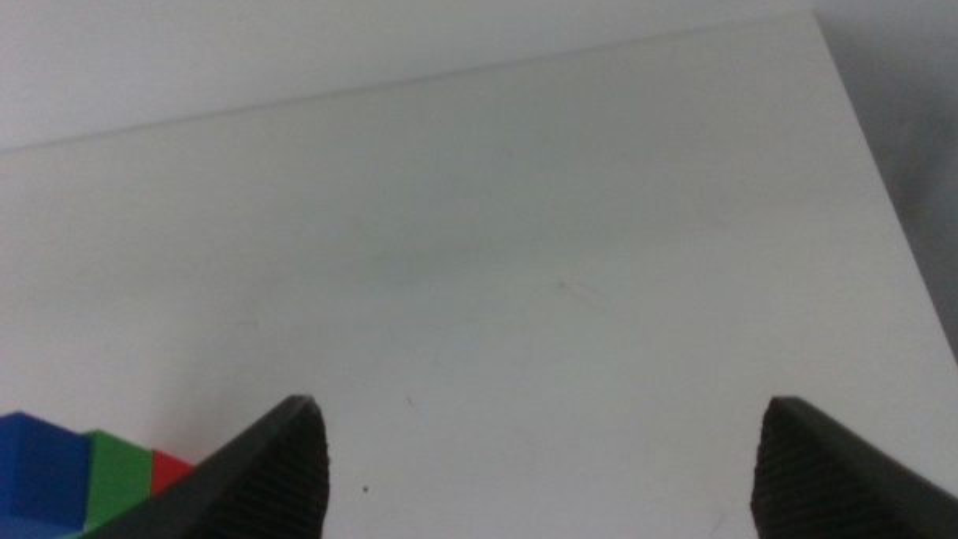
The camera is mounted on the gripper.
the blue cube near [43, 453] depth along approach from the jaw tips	0.199 m
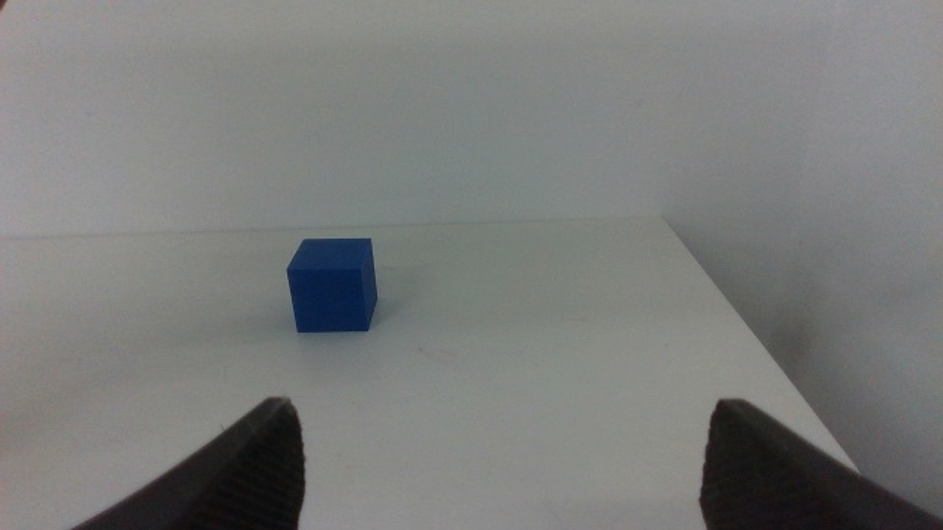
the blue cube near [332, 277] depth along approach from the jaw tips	0.324 m
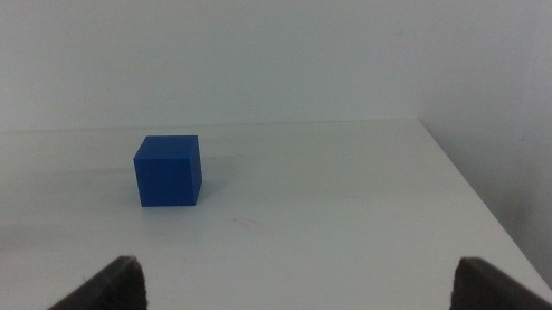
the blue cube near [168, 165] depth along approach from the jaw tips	0.324 m
